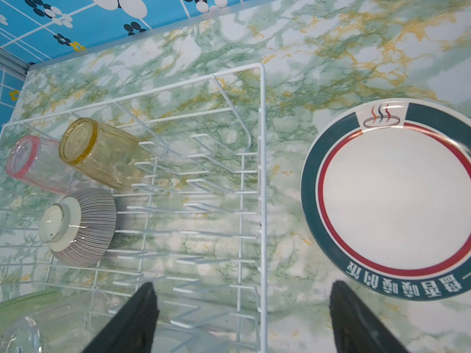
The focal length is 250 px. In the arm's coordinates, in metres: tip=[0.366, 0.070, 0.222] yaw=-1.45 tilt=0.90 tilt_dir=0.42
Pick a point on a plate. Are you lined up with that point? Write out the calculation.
Plate: pixel (412, 200)
Going straight down, the gripper lands at: (306, 270)
Offset right in the image ≈ 0.114 m
Offset up in the image ≈ 0.063 m
Image right, in the arm's axes = (cos(yaw), sin(yaw)) = (cos(-1.45), sin(-1.45)) = (0.121, -0.993)
Image up, in the arm's axes = (-sin(yaw), cos(yaw)) = (0.993, 0.121)
Move = offset right * image right + offset up * image up = 0.114 * (0.121, -0.993) + 0.063 * (0.993, 0.121) = (0.076, -0.106) m
Goal = tip + move = (0.366, 0.070) + (0.076, -0.106) = (0.442, -0.036) m
Length of the move = sqrt(0.076^2 + (-0.106)^2) = 0.130 m
Lined up (within 0.02 m)? 0.130 >= 0.02, so no
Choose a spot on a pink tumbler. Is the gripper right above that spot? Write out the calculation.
Pink tumbler: pixel (36, 166)
Going straight down, the gripper lands at: (306, 270)
Offset right in the image ≈ -0.363 m
Offset up in the image ≈ 0.131 m
Image right, in the arm's axes = (cos(yaw), sin(yaw)) = (cos(-1.45), sin(-1.45)) = (0.121, -0.993)
Image up, in the arm's axes = (-sin(yaw), cos(yaw)) = (0.993, 0.121)
Move = offset right * image right + offset up * image up = -0.363 * (0.121, -0.993) + 0.131 * (0.993, 0.121) = (0.086, 0.376) m
Goal = tip + move = (0.366, 0.070) + (0.086, 0.376) = (0.452, 0.446) m
Length of the move = sqrt(0.086^2 + 0.376^2) = 0.386 m
Lined up (within 0.02 m)? 0.386 >= 0.02, so no
